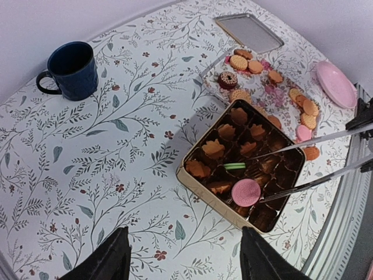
The pink cookie at [246, 191]: nearer than 15 centimetres to the end effector's fingertips? Write 1 for yes and 0 for no.
=> 0
Estimate the camera's range to the box at [187, 178]. Answer in centimeters. A rough figure will do. Don't use digits.
=> Twenty-nine centimetres
